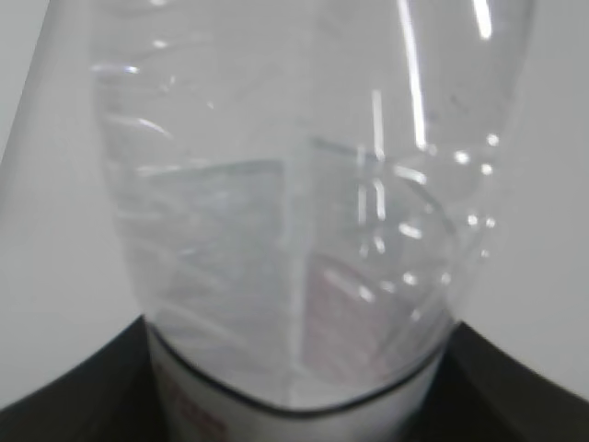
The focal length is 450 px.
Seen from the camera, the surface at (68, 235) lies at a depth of 0.429 m.
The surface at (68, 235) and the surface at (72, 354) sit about 0.108 m from each other.
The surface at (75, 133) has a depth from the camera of 0.442 m.
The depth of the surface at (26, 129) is 0.436 m.
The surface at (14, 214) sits 0.426 m from the camera.
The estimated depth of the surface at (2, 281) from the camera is 0.421 m.
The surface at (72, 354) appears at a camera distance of 0.406 m.
